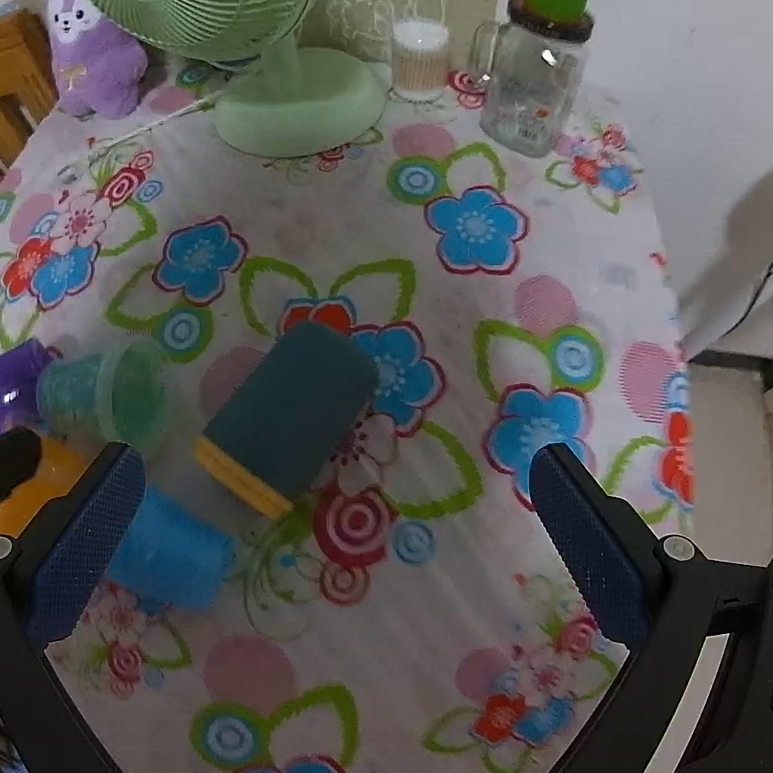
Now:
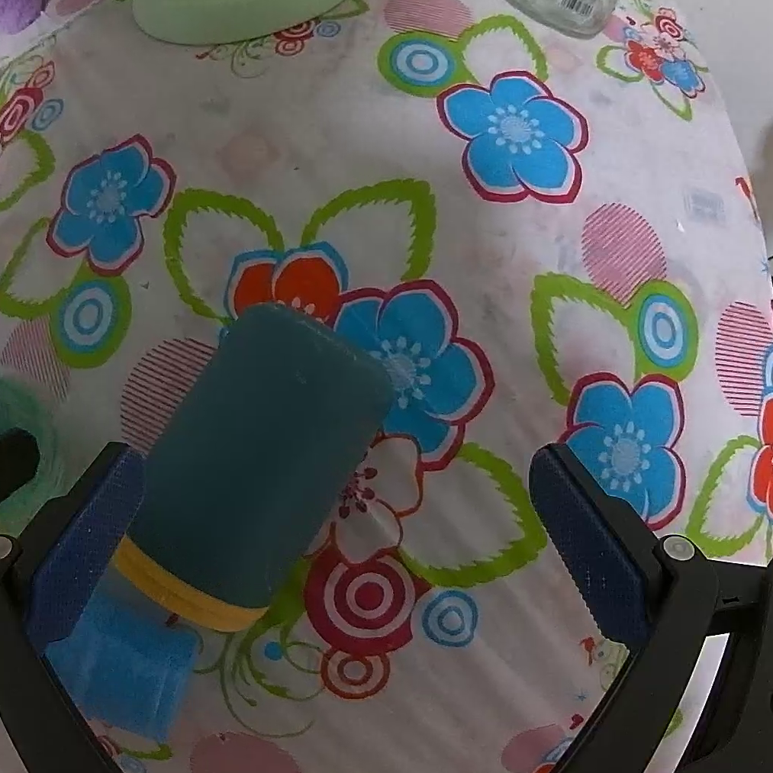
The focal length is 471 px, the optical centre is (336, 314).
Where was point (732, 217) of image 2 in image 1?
[643, 282]
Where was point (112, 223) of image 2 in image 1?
[202, 273]
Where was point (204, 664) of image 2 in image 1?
[233, 572]
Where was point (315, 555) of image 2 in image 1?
[322, 489]
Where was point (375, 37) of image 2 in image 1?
[386, 160]
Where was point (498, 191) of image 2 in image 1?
[458, 267]
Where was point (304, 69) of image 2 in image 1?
[337, 182]
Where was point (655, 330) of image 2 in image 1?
[567, 358]
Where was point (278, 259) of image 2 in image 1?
[314, 304]
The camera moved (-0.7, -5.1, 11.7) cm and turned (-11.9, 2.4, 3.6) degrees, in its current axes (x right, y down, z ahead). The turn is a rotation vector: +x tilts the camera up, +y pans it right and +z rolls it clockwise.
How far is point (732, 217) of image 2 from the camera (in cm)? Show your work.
Same point in image 1: (643, 282)
Lens distortion: too large to triangulate
Depth by eye: about 20.7 cm
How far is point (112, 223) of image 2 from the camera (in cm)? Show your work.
Same point in image 1: (202, 273)
Lens distortion: too large to triangulate
Depth by eye: about 22.6 cm
